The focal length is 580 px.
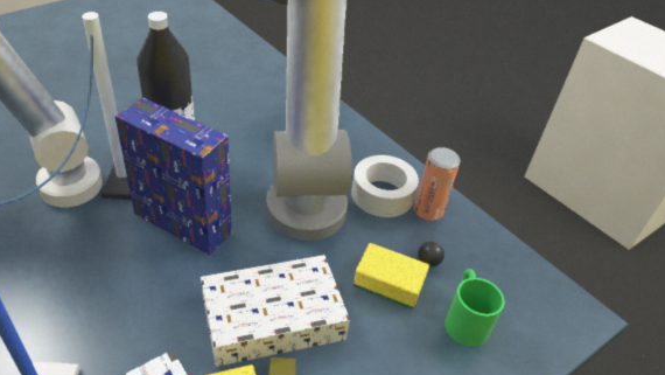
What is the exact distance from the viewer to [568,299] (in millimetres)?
975

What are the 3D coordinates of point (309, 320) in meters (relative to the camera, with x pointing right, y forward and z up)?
(-0.033, 0.832, -0.189)

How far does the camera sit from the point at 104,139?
1.152 m

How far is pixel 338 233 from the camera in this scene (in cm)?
103.0

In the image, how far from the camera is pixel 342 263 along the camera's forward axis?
3.218 feet

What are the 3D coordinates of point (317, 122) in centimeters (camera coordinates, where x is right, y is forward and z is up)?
(-2.3, 89.8, 10.0)

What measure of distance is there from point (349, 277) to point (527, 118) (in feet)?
6.516

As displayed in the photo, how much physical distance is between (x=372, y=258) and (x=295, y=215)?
0.508 feet

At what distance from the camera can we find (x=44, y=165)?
0.934 meters

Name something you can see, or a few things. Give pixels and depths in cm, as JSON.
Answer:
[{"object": "box", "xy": [176, 173], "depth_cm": 87.0}, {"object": "sponge", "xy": [391, 276], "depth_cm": 92.0}]

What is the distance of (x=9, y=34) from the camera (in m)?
1.412

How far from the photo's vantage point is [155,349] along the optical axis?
828 millimetres

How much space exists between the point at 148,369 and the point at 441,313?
0.460 m

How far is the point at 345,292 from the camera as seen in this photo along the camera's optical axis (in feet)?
3.078

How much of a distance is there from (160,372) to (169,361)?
17 mm
